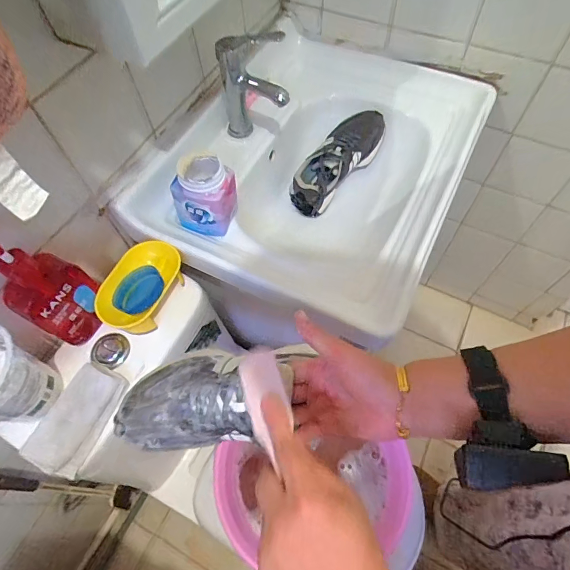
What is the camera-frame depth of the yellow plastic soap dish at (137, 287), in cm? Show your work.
Opposite edges: (156, 240), (118, 329)
True span parallel to the image plane ≈ 15.0 cm
Span in pixels = √((156 - 118)² + (329 - 240)²) = 97 px
Focal length ≈ 390 px
Distance = focal length × true span / span in pixels = 390 × 15.0 / 97 = 60.3 cm
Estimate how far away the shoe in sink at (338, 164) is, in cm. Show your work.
Opposite edges: (382, 113), (294, 206)
True span parallel to the image plane ≈ 27.0 cm
Span in pixels = √((382 - 294)² + (206 - 113)²) = 128 px
Distance = focal length × true span / span in pixels = 390 × 27.0 / 128 = 82.3 cm
